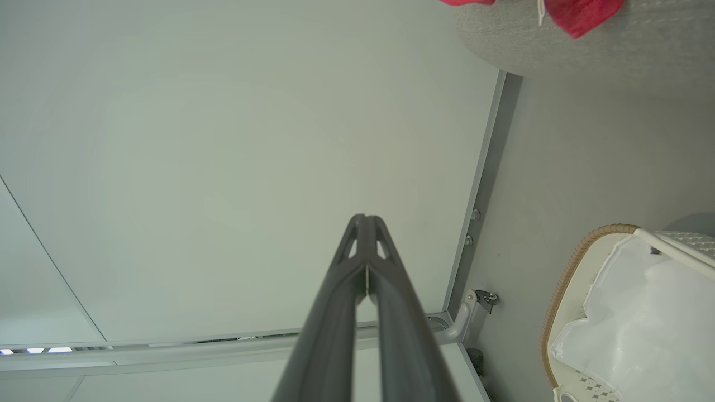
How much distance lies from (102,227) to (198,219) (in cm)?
22.0

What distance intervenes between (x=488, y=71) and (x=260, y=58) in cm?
49.3

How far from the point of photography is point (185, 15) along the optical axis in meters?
0.493

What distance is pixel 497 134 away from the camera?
670 millimetres

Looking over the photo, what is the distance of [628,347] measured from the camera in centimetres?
36.7

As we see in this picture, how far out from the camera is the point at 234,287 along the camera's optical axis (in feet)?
2.619

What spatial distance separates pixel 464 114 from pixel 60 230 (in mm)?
1026

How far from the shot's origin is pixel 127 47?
500 mm

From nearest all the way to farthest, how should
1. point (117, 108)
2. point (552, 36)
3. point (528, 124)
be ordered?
point (552, 36) → point (117, 108) → point (528, 124)

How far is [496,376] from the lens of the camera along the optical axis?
0.804 m

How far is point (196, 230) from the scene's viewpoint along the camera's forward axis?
2.314ft

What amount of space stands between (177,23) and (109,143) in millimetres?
291

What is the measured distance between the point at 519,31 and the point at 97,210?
0.858 m

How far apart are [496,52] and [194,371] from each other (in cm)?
102.7

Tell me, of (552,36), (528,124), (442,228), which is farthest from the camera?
(442,228)

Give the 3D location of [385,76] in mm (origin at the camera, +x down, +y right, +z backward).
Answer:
(-318, 58, -591)

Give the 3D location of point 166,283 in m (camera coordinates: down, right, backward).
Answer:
(0.176, -0.547, -0.754)

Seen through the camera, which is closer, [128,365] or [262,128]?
[262,128]

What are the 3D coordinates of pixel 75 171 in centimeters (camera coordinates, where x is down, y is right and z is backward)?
(-11.1, -62.3, -56.5)

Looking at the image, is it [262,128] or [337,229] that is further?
[337,229]

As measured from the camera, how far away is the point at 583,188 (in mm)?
524

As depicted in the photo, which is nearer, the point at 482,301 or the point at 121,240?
the point at 121,240

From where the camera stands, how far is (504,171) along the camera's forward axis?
0.742 meters
